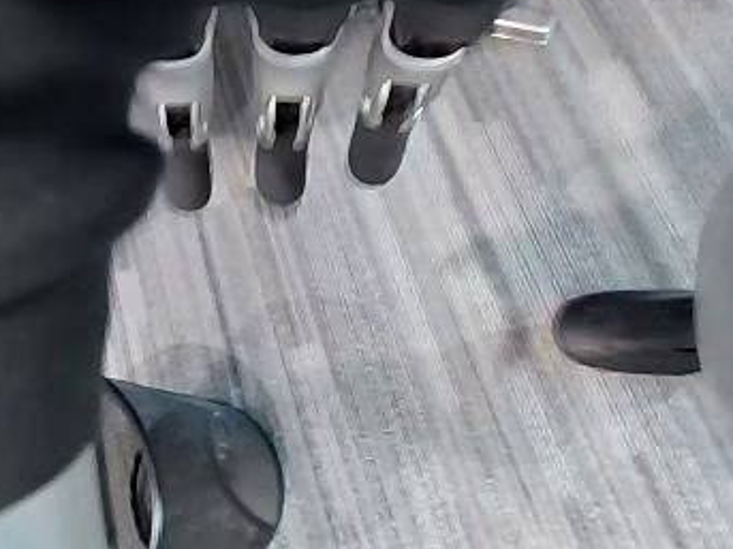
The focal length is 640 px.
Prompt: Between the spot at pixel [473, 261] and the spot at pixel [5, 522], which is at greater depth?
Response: The spot at pixel [473, 261]

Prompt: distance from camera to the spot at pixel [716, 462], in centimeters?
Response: Approximately 56 centimetres

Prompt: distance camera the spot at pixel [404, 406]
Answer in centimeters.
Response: Approximately 63 centimetres

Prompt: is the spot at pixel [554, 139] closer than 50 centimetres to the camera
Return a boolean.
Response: False

